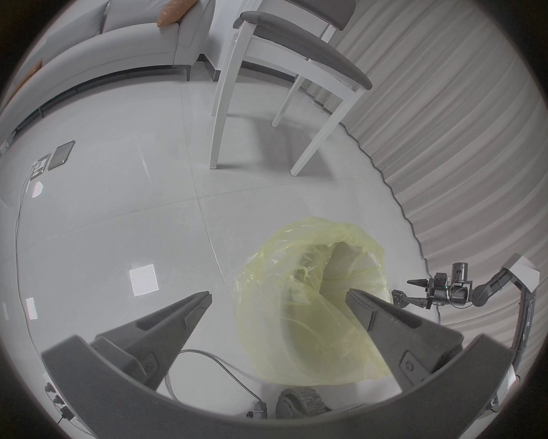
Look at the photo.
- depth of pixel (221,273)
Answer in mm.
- The distance between the lens and pixel (221,273) is 348 mm.
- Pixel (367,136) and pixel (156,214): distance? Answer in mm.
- distance from pixel (367,136) to pixel (156,214) is roughly 1695 mm
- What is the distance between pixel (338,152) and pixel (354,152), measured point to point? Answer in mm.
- distance from pixel (338,152) to pixel (354,152) is roughly 329 mm
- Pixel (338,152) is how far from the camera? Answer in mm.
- The picture puts pixel (338,152) at a depth of 973 mm.
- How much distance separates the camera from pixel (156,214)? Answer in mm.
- From the viewpoint of this photo, pixel (156,214) is 333 mm away.
